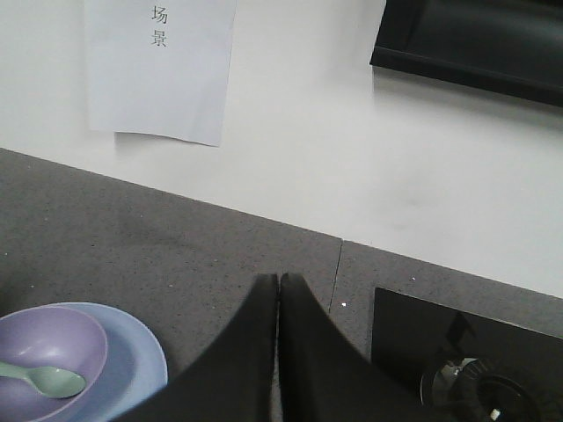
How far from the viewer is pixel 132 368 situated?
0.481 metres

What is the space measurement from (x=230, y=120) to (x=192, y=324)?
0.322 metres

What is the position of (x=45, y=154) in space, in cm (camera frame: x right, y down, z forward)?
(-44.1, -7.8, 82.0)

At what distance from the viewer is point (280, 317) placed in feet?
0.325

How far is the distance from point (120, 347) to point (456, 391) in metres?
0.378

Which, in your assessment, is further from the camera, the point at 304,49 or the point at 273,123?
the point at 273,123

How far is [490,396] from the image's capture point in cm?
48.6

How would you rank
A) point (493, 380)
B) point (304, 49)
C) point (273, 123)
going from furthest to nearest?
point (273, 123) > point (304, 49) > point (493, 380)

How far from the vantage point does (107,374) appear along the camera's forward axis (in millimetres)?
469

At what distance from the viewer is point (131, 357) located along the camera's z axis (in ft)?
1.609

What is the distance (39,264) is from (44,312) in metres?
0.148

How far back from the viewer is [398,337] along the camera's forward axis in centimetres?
58.2

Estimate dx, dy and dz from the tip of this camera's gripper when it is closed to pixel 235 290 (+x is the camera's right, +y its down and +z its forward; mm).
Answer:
(-66, 104, 497)

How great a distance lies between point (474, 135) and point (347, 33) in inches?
9.00

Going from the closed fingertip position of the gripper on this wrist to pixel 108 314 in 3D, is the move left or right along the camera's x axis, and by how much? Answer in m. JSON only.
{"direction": "left", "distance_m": 0.206}

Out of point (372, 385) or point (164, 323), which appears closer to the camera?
point (372, 385)

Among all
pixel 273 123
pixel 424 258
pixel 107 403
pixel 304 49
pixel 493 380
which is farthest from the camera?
pixel 424 258

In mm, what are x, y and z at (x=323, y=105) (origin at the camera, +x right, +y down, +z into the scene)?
(61, -135, 656)

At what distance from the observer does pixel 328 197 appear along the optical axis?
2.393 ft

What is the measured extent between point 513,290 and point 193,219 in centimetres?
52.9

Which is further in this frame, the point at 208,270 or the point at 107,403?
the point at 208,270

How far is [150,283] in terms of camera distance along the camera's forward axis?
23.75 inches

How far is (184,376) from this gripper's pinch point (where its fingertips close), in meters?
0.053

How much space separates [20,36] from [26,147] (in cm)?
20.6

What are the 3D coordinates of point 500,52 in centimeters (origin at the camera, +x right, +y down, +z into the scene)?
(25.9, -17.1, 52.5)

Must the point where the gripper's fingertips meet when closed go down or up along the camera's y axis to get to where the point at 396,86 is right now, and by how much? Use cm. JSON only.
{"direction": "up", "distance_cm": 18.4}

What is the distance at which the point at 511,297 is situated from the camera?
688 millimetres
